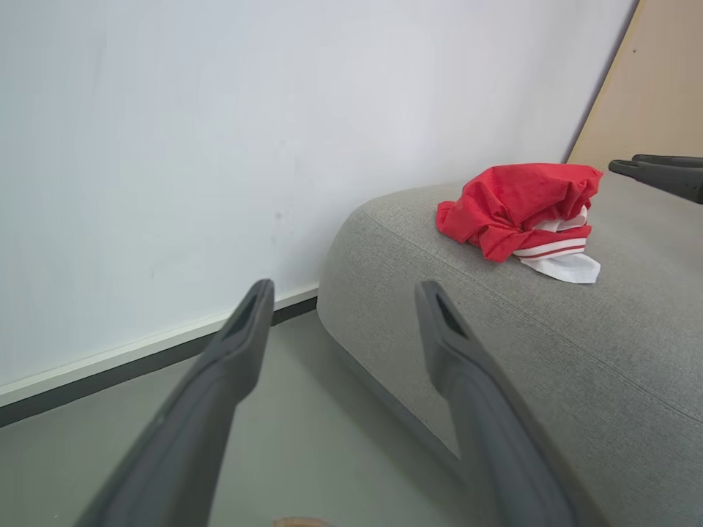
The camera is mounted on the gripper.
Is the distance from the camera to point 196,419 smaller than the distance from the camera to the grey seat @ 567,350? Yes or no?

yes

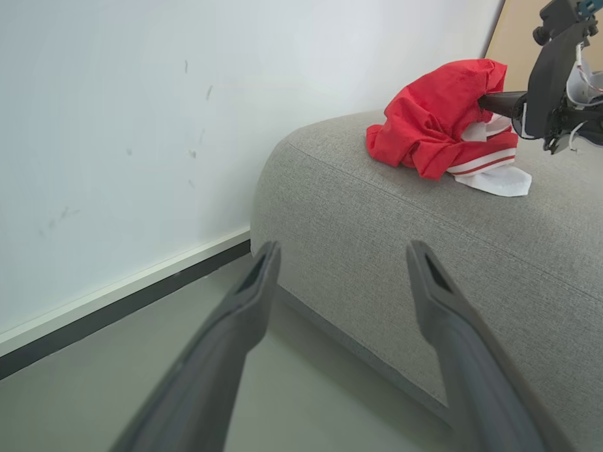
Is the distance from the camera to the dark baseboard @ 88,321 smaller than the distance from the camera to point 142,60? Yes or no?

no

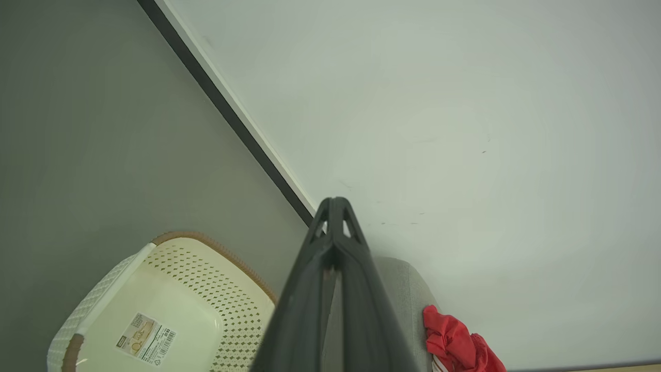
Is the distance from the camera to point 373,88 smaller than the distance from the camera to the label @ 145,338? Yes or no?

no

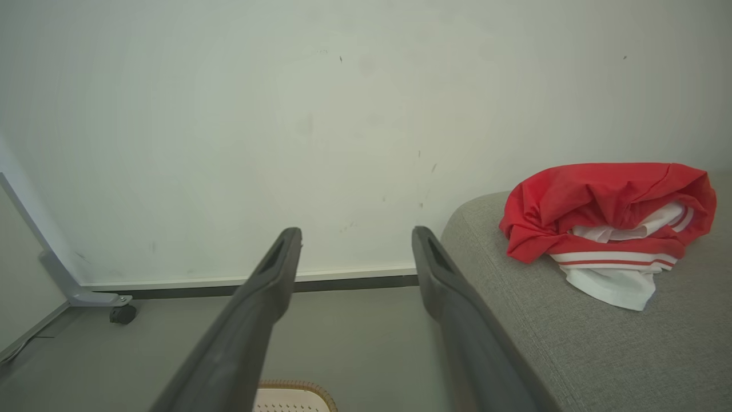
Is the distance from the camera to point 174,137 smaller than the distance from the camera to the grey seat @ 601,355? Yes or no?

no

